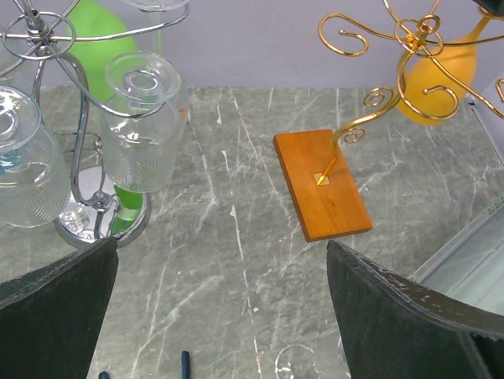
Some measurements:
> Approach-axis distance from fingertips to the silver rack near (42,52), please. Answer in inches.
8.1 inches
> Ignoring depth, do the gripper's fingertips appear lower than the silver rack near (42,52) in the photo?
yes
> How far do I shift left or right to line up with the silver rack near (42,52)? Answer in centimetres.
left 15.8 centimetres
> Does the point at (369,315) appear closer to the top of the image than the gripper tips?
no
